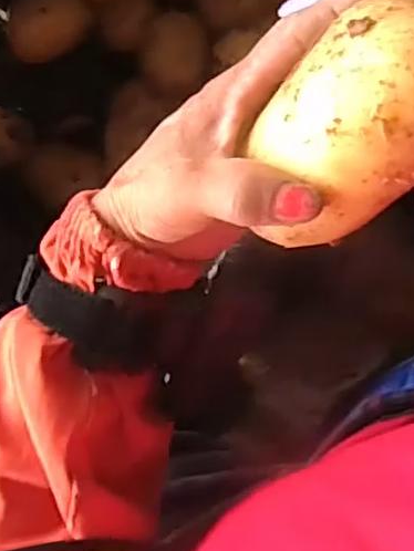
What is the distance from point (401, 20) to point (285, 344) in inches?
17.30

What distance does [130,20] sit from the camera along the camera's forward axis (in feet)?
2.234

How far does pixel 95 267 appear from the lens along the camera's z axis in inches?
11.27

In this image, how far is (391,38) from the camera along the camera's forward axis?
0.657 ft

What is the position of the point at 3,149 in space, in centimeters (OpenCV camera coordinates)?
(-20.3, -12.9, 69.9)

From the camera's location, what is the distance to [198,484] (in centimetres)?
45.1

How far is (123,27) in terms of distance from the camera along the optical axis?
683 mm

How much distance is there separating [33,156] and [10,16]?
0.149 m

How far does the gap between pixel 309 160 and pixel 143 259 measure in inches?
3.62

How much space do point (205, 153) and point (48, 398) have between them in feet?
0.360

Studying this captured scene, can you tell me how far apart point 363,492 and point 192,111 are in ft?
0.506

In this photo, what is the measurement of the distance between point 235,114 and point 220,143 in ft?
0.042

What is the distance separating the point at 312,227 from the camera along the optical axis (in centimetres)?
25.3

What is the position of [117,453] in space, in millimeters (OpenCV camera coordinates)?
(-35, 69, 305)

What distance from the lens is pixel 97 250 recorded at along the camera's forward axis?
0.284 meters

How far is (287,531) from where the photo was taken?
0.266 metres

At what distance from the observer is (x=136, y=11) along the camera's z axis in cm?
67.8

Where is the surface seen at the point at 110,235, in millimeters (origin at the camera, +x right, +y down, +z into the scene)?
(-38, -18, 282)
